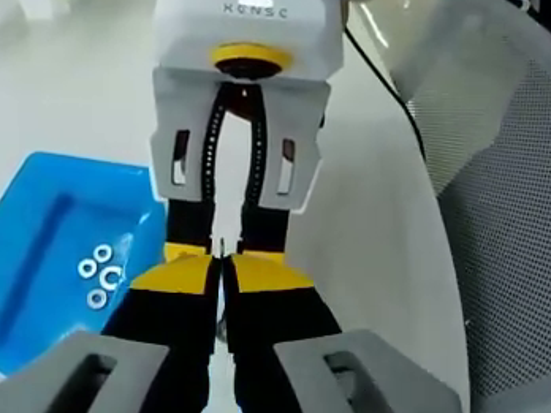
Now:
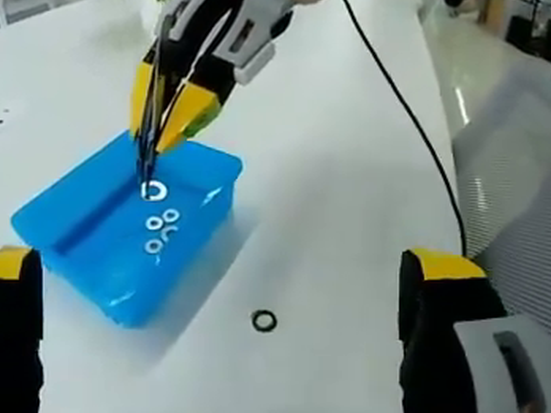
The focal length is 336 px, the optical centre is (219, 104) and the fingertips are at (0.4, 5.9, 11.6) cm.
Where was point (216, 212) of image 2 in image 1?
[152, 242]
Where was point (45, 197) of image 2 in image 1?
out of view
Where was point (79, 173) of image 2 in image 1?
out of view
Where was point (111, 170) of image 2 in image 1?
[27, 211]
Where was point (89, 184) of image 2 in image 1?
[9, 236]
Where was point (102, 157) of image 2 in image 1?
[13, 196]
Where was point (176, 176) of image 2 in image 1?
[95, 200]
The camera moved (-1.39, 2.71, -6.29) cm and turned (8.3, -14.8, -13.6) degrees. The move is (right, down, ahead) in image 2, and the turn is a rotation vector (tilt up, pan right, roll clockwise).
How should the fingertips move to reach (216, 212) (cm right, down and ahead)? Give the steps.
Same point in image 1: (152, 242)
Lens distortion: noticeable, but triangulation still works here
With the camera's turn undone = (152, 242) rotated by (-8.3, 14.8, 13.6) degrees = (200, 287)
Disparity in y = 287 − 212 = 75 px
Pixels from centre = 287 − 104 = 183 px
Depth = (focal length × move down − pixels from centre × move ahead) ÷ disparity = (336 × 2.71 − 183 × (-6.29)) ÷ 75 = (910.56 − (-1151.07)) ÷ 75 = 2061.63 ÷ 75 = 27.5 cm
Right of the camera ≈ -0.3 cm
Down from the camera ≈ 9.2 cm
Offset = (right, down, depth) − fingertips = (-0.3, 9.2, 27.5) − (0.4, 5.9, 11.6) = (-0.7, 3.3, 15.9) cm
If I closed now, would that point be between the fingertips? no
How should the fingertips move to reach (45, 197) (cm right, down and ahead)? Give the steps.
Same point in image 1: out of view, so can't triangulate
Depth by eye ≈ 23.9 cm
Right of the camera ≈ -14.2 cm
Down from the camera ≈ 7.5 cm
Offset = (right, down, depth) − fingertips = (-14.2, 7.5, 23.9) − (0.4, 5.9, 11.6) = (-14.6, 1.6, 12.3) cm
If I closed now, would that point be between the fingertips? no
